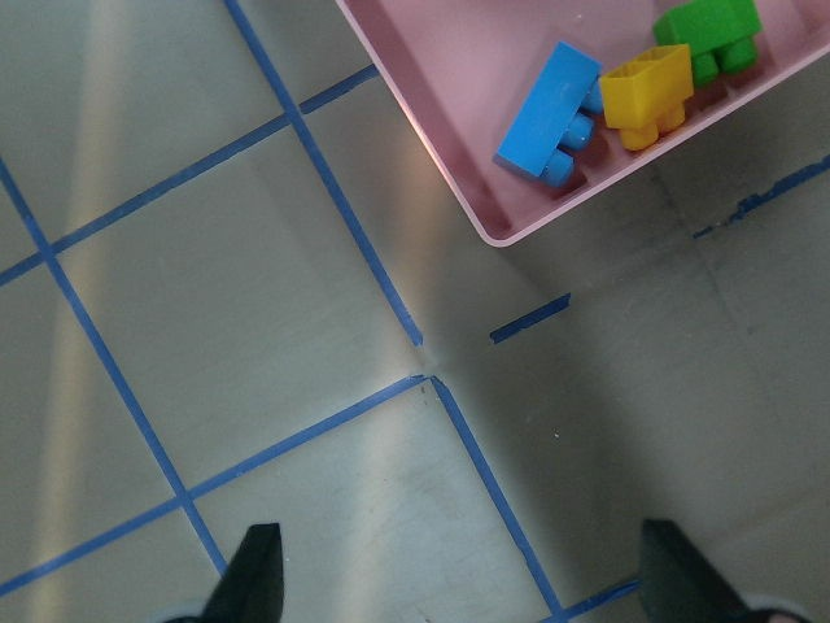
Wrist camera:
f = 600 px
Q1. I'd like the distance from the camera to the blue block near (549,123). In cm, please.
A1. The depth is 45.7 centimeters.

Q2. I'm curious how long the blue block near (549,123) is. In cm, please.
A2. It measures roughly 9.8 centimeters.

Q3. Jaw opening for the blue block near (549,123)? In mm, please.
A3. Best guess: 58 millimeters.

